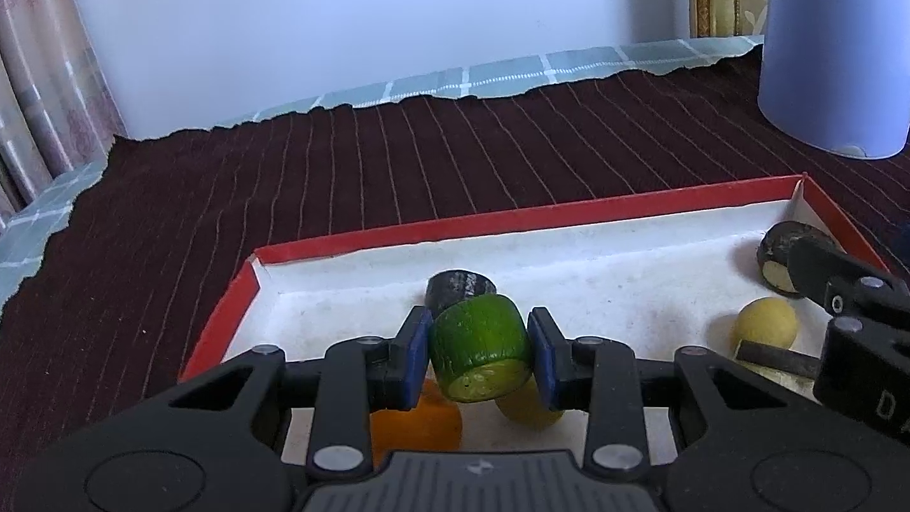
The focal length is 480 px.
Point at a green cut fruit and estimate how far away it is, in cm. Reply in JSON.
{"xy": [482, 353], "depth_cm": 12.4}
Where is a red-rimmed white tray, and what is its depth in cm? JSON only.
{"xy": [659, 273], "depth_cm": 23.1}
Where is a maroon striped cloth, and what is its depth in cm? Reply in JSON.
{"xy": [110, 315], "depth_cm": 27.0}
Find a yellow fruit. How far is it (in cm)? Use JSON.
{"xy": [768, 318], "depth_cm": 16.6}
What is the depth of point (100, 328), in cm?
26.0
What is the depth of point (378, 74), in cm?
81.7
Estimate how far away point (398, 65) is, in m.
0.806
